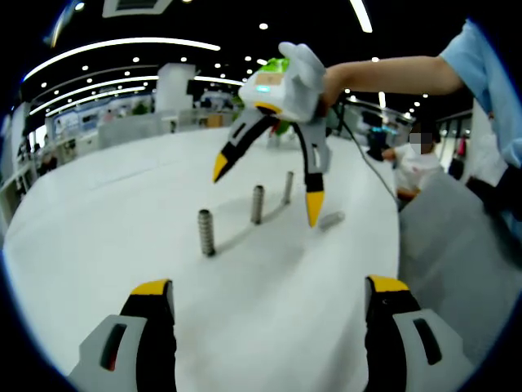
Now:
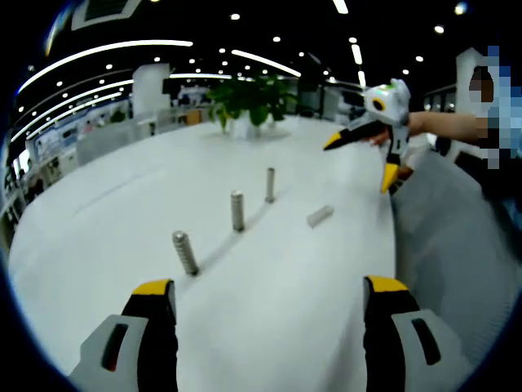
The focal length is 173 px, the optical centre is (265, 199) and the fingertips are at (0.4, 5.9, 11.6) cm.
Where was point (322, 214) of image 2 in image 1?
[334, 219]
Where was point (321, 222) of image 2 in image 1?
[333, 226]
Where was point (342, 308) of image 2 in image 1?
[344, 304]
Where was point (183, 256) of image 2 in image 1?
[204, 234]
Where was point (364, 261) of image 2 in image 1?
[369, 264]
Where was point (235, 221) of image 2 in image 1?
[253, 214]
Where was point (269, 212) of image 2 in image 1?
[285, 212]
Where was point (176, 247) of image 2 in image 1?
[199, 224]
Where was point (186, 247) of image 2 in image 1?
[209, 225]
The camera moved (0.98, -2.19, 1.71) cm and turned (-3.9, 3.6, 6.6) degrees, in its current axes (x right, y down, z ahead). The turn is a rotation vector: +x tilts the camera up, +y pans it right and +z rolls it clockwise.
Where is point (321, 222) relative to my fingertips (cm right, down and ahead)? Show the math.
Same point in image 1: (333, 226)
Lens distortion: small
Without the rotation = (333, 226) rotated by (3.9, -3.6, -6.6) degrees = (322, 206)
Disparity in y = 206 - 222 = -16 px
Pixels from centre = 206 - 199 = 7 px
Depth = (focal length * move down - pixels from centre * move ahead) / disparity = (173 * (-2.19) - 7 * 1.71) / (-16) = (-378.87 - 11.97) / (-16) = -390.84 / (-16) = 24.4 cm
Right of the camera ≈ 8.2 cm
Down from the camera ≈ 3.3 cm
From the fingertips = (right, down, depth) - fingertips = (8.2, 3.3, 24.4) - (0.4, 5.9, 11.6) = (7.8, -2.6, 12.8) cm
Between the fingers? no
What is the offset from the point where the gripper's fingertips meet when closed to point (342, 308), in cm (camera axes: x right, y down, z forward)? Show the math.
Same point in image 1: (344, 304)
Lens distortion: too large to triangulate
Depth by eye ≈ 13.5 cm
Right of the camera ≈ 7.5 cm
Down from the camera ≈ 10.7 cm
From the fingertips = (right, down, depth) - fingertips = (7.5, 10.7, 13.5) - (0.4, 5.9, 11.6) = (7.1, 4.8, 1.9) cm
Between the fingers? no
